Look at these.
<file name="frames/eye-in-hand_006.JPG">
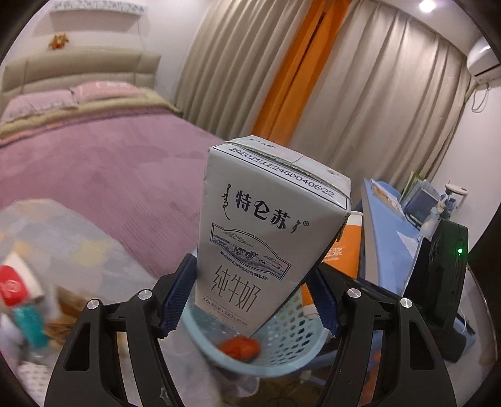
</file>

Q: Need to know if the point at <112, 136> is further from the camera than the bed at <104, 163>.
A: yes
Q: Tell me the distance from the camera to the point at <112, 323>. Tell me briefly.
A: The camera is 5.6 cm from the point at <112, 323>.
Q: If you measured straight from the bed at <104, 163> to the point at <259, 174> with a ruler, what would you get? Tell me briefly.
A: I'd say 87.8 cm.
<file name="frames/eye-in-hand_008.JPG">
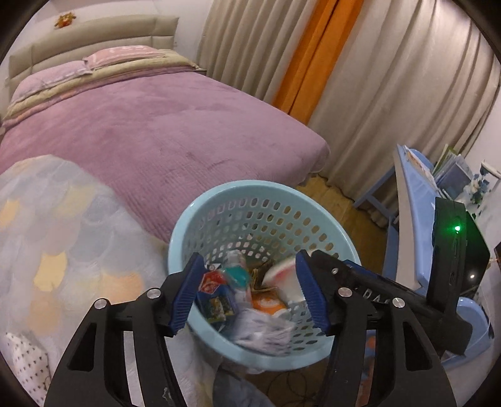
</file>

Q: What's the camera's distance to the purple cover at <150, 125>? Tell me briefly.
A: The camera is 61.5 cm from the purple cover at <150, 125>.
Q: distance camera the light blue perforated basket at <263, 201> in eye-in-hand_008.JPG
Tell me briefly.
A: I'd say 32.0 cm.
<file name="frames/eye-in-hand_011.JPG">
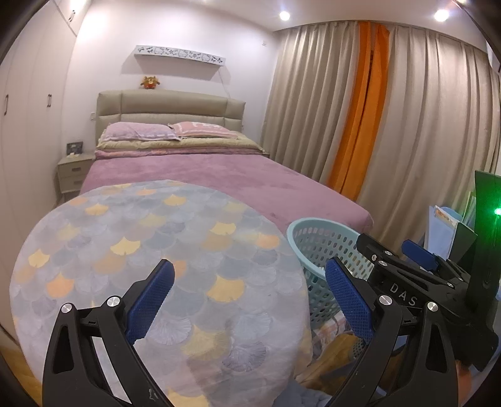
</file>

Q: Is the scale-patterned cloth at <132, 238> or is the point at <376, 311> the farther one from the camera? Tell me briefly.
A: Farther: the scale-patterned cloth at <132, 238>
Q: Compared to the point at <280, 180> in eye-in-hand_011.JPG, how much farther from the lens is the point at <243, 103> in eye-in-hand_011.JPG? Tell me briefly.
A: Looks like 99.1 cm.
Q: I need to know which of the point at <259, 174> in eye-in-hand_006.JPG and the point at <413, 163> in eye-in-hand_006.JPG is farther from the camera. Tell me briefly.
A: The point at <413, 163> in eye-in-hand_006.JPG sits farther back.
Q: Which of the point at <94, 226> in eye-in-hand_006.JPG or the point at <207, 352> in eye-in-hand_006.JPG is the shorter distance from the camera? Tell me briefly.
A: The point at <207, 352> in eye-in-hand_006.JPG is closest.
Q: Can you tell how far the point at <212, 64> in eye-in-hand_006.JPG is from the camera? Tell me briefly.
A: Depth: 173.6 cm.
